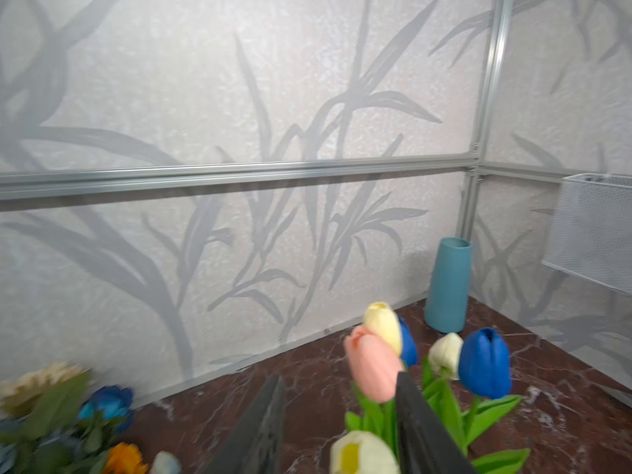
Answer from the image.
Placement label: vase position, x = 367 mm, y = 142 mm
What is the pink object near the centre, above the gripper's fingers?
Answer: A tulip, apparently artificial.
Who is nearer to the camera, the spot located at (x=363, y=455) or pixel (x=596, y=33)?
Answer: The spot located at (x=363, y=455)
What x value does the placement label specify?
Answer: 367 mm
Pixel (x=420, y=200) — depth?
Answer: 0.733 meters
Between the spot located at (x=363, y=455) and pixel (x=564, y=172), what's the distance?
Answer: 0.734 meters
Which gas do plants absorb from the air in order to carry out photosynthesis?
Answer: Plants absorb carbon dioxide for photosynthesis.
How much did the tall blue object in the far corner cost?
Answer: The photo cannot show that.
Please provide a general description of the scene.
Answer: Colourful tulips stand in front of the gripper on a dark reddish-brown marbled surface, with another group of flowers at the lower left. Pale panels with a grey leaf pattern and metal rails enclose the area. A white perforated container hangs on the right side.
